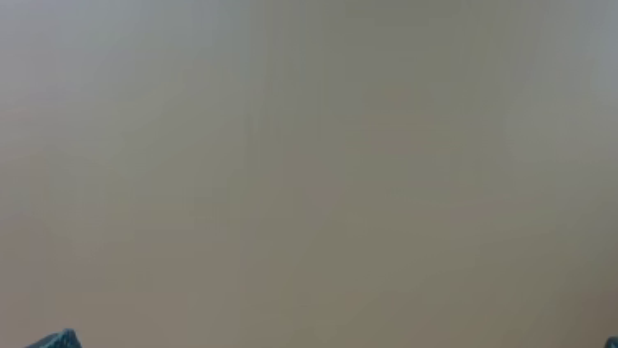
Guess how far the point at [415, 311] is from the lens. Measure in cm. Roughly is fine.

62 centimeters

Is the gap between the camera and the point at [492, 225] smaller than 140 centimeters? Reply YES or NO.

YES

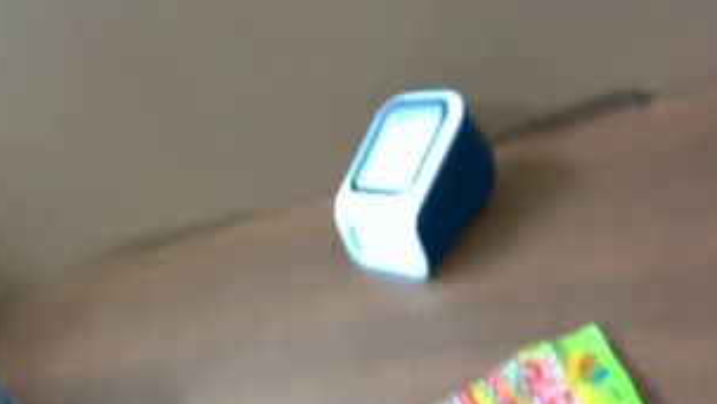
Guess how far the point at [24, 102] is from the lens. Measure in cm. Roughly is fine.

80 centimeters

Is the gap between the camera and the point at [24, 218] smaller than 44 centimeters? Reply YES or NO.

NO

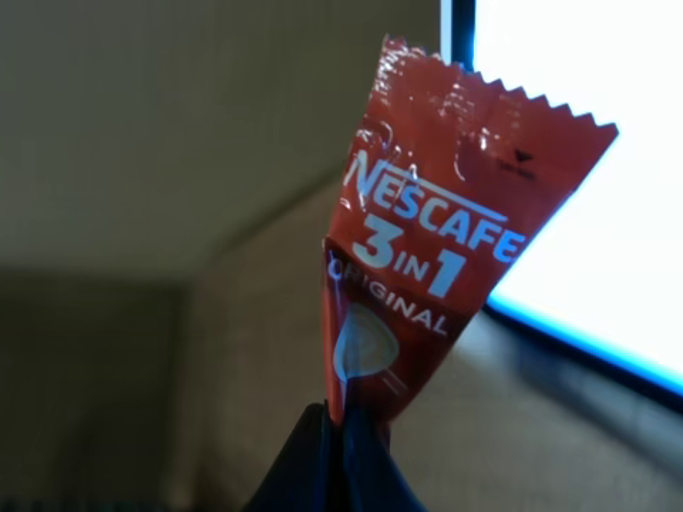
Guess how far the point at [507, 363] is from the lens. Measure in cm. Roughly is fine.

17 centimeters

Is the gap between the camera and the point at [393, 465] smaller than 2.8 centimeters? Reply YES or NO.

NO

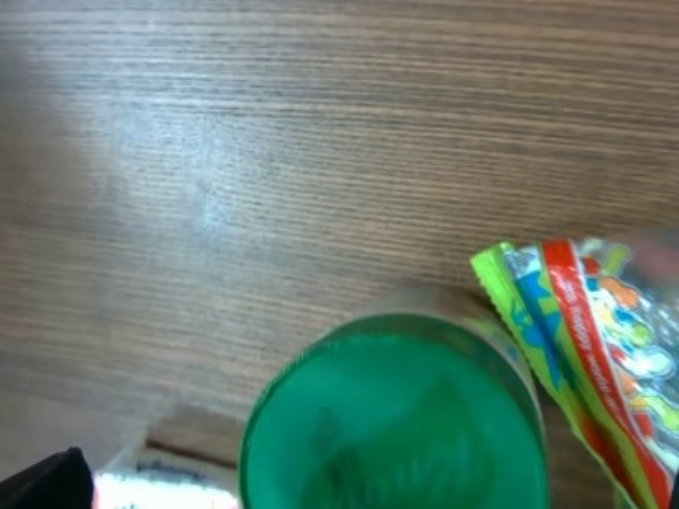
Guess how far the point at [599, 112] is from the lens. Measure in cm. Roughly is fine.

19 centimeters

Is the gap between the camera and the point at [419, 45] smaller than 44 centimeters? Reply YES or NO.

YES

